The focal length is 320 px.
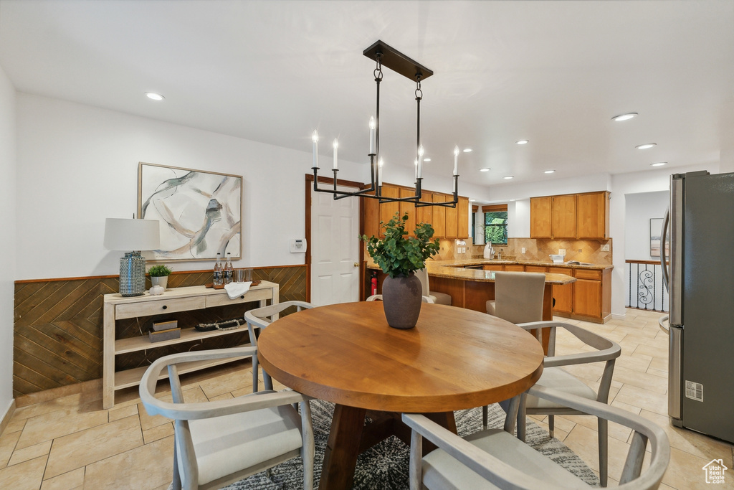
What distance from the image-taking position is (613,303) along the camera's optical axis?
17.5 ft

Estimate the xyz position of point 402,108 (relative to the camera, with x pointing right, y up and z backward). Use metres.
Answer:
(0.30, 1.16, -2.69)

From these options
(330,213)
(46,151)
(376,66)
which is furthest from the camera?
(330,213)

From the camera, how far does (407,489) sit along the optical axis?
5.35 ft

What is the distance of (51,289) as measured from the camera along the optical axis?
8.34ft

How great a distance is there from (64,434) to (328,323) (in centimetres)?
200

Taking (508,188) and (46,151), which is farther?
(508,188)

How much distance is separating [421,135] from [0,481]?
3.89 metres

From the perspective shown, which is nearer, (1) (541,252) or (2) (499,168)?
(2) (499,168)

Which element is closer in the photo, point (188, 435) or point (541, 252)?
point (188, 435)

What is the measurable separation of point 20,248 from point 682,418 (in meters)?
4.98

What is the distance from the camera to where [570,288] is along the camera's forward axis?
5305mm

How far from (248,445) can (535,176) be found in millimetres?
5902

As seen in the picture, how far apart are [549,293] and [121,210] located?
163 inches

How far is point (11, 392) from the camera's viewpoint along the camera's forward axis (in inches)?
92.3

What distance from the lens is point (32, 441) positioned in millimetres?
2016

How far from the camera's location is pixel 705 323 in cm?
208

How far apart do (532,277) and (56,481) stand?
3.47 m

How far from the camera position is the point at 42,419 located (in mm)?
2268

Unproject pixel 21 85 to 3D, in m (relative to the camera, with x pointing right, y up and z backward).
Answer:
(-2.54, 1.17, -2.32)

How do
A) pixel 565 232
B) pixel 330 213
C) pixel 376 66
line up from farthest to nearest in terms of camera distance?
pixel 565 232, pixel 330 213, pixel 376 66

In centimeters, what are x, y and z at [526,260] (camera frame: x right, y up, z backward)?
(325, -32, -643)

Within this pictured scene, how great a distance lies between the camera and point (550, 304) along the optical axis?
10.5 ft
